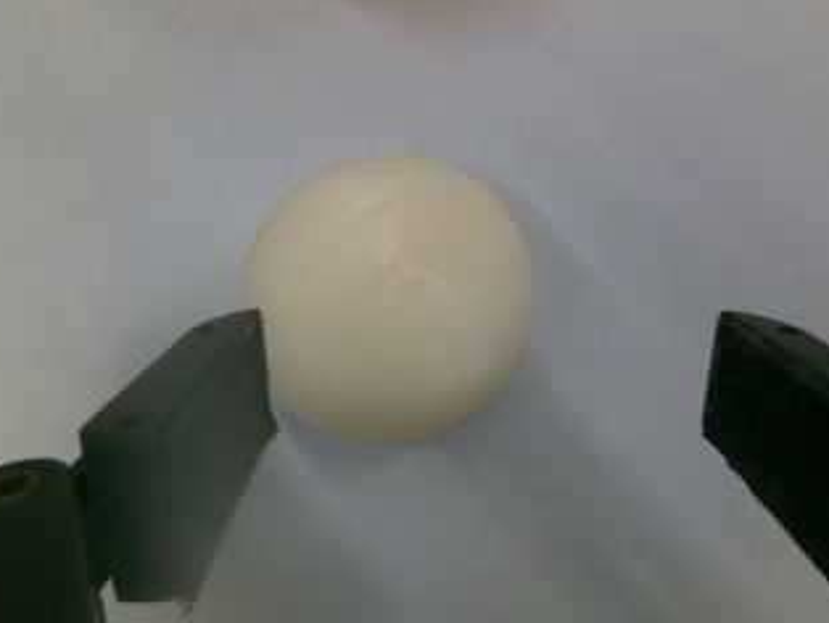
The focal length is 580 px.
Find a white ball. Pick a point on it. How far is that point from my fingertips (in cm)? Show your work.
Where the fingertips would meet: at (480, 339), depth ~ 11.2 cm
White ball: at (392, 273), depth ~ 12.3 cm
Ahead = object depth - fingertip depth = 12.3 - 11.2 = 1.1 cm
Right of the fingertips ~ -1.8 cm
Down from the fingertips ~ -1.3 cm
Total distance = sqrt(ahead**2 + right**2 + down**2) = sqrt(1.1**2 + (-1.8)**2 + (-1.3)**2) = 2.5 cm
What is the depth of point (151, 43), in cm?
19.1
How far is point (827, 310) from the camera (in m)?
0.156
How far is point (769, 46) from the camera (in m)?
0.185
